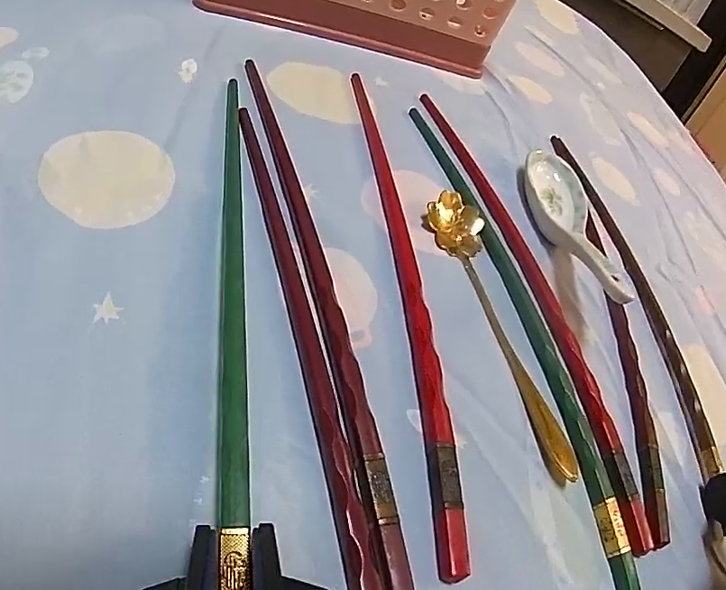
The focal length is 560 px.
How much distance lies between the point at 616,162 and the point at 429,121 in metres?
0.158

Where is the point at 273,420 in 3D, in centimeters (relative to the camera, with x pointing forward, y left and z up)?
(14.8, 2.4, -3.4)

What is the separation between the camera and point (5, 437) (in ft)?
0.381

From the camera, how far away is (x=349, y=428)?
15.4 centimetres

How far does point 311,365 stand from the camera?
0.530 feet

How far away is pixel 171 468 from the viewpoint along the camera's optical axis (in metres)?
0.129

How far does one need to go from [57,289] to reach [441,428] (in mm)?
123

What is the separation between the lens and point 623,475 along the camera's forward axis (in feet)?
0.596

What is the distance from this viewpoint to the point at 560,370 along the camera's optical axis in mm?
197

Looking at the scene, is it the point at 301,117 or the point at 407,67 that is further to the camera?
the point at 407,67

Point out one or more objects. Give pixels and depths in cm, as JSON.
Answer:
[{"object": "chopstick", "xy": [234, 318], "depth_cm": 15.9}]

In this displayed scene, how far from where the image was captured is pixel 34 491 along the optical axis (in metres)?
0.111

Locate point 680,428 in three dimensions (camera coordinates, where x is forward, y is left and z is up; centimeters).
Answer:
(21.7, -14.7, -5.1)

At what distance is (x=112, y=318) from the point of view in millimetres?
148

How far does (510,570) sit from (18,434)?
0.474ft

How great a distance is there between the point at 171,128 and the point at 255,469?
14.2 cm

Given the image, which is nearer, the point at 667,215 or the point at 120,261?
the point at 120,261
